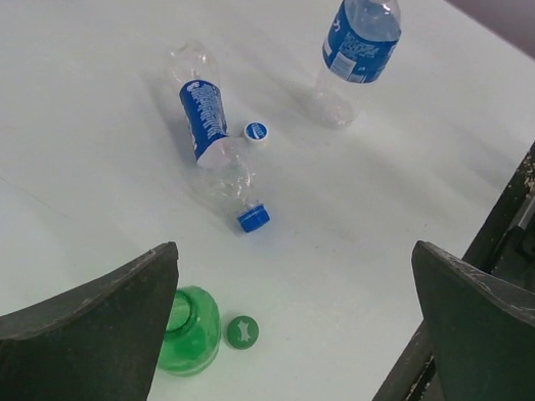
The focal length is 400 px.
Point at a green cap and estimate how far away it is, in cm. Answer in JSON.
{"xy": [242, 330], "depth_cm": 37.7}
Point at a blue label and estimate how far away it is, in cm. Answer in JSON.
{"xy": [359, 59], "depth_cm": 39.7}
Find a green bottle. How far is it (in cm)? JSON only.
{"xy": [192, 332], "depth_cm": 25.0}
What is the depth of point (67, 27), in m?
0.508
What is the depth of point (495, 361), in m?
0.087
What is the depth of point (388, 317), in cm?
42.1
